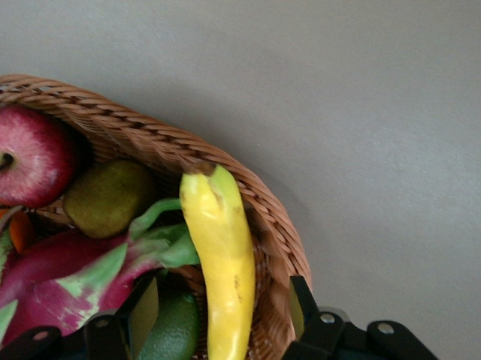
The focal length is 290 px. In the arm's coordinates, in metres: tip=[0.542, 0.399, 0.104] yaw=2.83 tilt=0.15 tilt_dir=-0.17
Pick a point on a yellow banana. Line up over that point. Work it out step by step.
Yellow banana: pixel (222, 256)
Where the gripper would land: (231, 266)
Error right in the image ≈ -0.006 m
Error up in the image ≈ 0.008 m
Image right, in the arm's axes = (cos(yaw), sin(yaw)) = (cos(2.83), sin(2.83)) = (-0.952, 0.307)
Image up, in the arm's axes = (-sin(yaw), cos(yaw)) = (-0.307, -0.952)
Move = error right · image right + error up · image up = -0.006 · (-0.952, 0.307) + 0.008 · (-0.307, -0.952) = (0.003, -0.009) m
New position = tip + move = (0.542, 0.399) + (0.003, -0.009) = (0.545, 0.390) m
Length of the move = √(0.003² + (-0.009)²) = 0.009 m
Lined up already (within 0.02 m)? 0.009 < 0.02, so yes
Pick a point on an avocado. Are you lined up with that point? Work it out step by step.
Avocado: pixel (169, 330)
Where the gripper would land: (231, 266)
Error right in the image ≈ -0.052 m
Error up in the image ≈ -0.061 m
Image right, in the arm's axes = (cos(yaw), sin(yaw)) = (cos(2.83), sin(2.83)) = (-0.952, 0.307)
Image up, in the arm's axes = (-sin(yaw), cos(yaw)) = (-0.307, -0.952)
Move = error right · image right + error up · image up = -0.052 · (-0.952, 0.307) + (-0.061) · (-0.307, -0.952) = (0.068, 0.042) m
New position = tip + move = (0.542, 0.399) + (0.068, 0.042) = (0.610, 0.441) m
Length of the move = √(0.068² + 0.042²) = 0.080 m
Lined up (within 0.02 m)? 0.080 ≥ 0.02, so no
